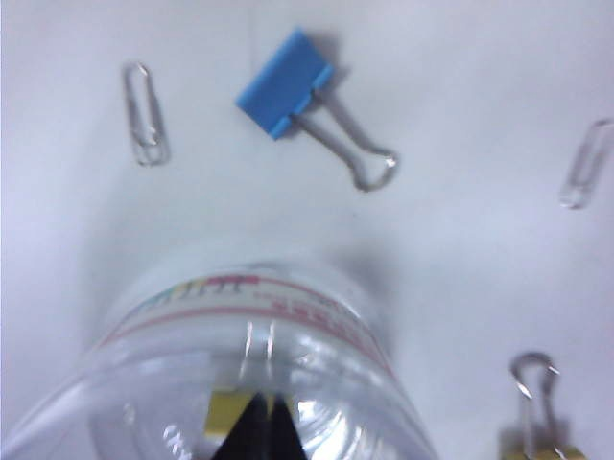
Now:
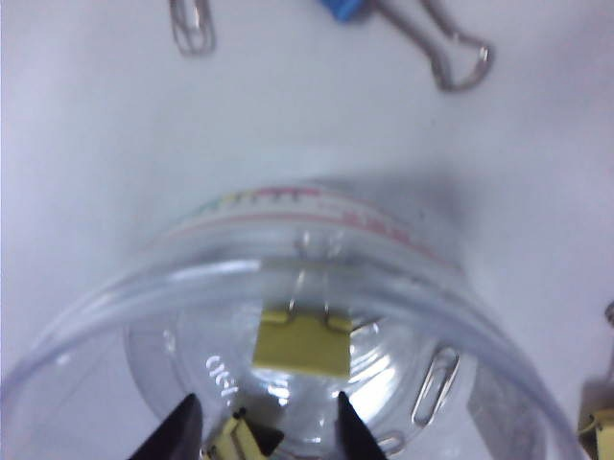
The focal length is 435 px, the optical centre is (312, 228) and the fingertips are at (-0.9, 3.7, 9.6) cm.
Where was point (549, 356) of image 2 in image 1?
[467, 407]
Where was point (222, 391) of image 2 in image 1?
[178, 458]
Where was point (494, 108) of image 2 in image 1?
[403, 203]
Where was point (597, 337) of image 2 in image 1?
[505, 389]
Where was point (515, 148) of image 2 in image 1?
[422, 233]
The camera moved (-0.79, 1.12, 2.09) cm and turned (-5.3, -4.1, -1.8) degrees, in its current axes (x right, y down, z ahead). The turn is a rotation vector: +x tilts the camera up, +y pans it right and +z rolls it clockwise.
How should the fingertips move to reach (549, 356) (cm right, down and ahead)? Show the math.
Match in image 1: (467, 407)
Lens distortion: small
Without the rotation = (467, 407) rotated by (5.3, 4.1, 1.8) degrees = (492, 371)
Shift in x = 492 − 549 = -57 px
Pixels from centre = 492 − 312 = 180 px
Depth = (focal length × move right − pixels from centre × move ahead) / shift = (435 × (-0.79) − 180 × 2.09) / (-57) = (-343.65 − 376.2) / (-57) = -719.85 / (-57) = 12.6 cm
Right of the camera = (x − centre x) × depth / focal length = (549 − 312) × 12.6 / 435 = 6.9 cm
Down from the camera = (y − centre y) × depth / focal length = (356 − 228) × 12.6 / 435 = 3.7 cm
Offset = (right, down, depth) − fingertips = (6.9, 3.7, 12.6) − (-0.9, 3.7, 9.6) = (7.8, 0.0, 3.0) cm
If I closed now, would that point be between the fingertips? no
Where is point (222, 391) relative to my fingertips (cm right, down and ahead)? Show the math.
Match in image 1: (178, 458)
Lens distortion: small, but there's too little parallax to triangulate reliably
Estimated depth ≈ 13.3 cm
Right of the camera = (x − centre x) × depth / focal length = (222 − 312) × 13.3 / 435 = -2.8 cm
Down from the camera = (y − centre y) × depth / focal length = (391 − 228) × 13.3 / 435 = 5.0 cm
Offset = (right, down, depth) − fingertips = (-2.8, 5.0, 13.3) − (-0.9, 3.7, 9.6) = (-1.9, 1.3, 3.7) cm
If I closed now, would that point be between the fingertips? no
